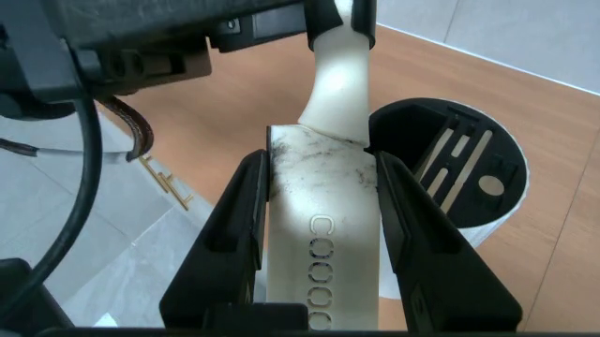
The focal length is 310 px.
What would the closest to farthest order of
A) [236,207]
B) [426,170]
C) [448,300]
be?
[448,300] < [236,207] < [426,170]

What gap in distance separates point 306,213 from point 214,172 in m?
0.438

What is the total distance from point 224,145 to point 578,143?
1.946 ft

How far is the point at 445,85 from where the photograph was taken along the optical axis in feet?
1.973

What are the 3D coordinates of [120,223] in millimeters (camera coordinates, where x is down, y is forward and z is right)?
(219, 1162, -685)

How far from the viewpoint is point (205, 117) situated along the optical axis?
61.4cm

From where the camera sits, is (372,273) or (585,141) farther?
(585,141)

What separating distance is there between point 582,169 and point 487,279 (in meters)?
0.546

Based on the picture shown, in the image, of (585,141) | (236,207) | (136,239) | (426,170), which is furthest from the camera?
(136,239)

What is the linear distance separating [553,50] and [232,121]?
0.611 meters

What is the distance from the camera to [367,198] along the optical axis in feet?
0.379

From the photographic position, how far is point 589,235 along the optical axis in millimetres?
400

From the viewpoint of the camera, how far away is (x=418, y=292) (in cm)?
7.8

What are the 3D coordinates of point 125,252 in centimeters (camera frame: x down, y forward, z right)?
(36.1, 126.8, -72.8)

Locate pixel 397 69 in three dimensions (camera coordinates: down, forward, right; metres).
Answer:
(-0.205, 0.645, 0.210)

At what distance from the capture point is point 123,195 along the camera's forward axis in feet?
3.647

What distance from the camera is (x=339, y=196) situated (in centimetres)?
11.4

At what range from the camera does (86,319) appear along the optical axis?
1154mm

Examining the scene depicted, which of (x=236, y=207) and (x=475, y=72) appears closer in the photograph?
(x=236, y=207)

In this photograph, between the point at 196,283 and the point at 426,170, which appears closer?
the point at 196,283

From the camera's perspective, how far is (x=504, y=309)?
0.065 m

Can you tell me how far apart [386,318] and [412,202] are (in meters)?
0.319

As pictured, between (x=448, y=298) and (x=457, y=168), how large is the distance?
0.206 meters
